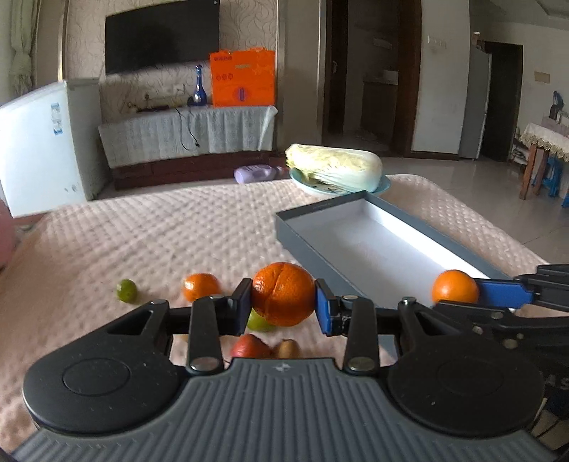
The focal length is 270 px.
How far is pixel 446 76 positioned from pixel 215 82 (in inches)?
93.74

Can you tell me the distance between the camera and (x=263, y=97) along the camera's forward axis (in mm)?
1602

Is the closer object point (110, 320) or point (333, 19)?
point (110, 320)

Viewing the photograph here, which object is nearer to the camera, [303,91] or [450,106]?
[303,91]

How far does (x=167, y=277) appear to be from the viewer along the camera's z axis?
11.98 inches

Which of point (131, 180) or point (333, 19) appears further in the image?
point (333, 19)

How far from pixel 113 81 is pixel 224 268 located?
2.166 meters

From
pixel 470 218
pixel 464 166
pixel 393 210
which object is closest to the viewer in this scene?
pixel 393 210

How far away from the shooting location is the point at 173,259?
0.336 meters

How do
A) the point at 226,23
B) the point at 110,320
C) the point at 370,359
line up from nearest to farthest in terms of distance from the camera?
1. the point at 370,359
2. the point at 110,320
3. the point at 226,23

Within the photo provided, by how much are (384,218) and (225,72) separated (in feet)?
4.957

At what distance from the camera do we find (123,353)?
5.6 centimetres

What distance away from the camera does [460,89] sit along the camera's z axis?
87.99 inches

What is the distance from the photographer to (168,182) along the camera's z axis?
5.677 feet

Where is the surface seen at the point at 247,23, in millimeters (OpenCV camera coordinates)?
(-288, -1570, 1644)

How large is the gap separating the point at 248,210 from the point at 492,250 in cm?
43.9

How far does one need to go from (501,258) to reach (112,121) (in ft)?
6.759

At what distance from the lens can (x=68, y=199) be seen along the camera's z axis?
4.475 ft

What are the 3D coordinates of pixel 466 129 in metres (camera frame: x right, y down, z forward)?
(2.258, -1.156, 2.562)

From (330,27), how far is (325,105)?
0.729 m

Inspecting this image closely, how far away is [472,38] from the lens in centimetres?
194.5

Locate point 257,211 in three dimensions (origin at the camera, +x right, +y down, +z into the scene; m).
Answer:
(-0.045, -0.020, 0.457)

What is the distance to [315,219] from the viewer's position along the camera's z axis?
0.396 meters
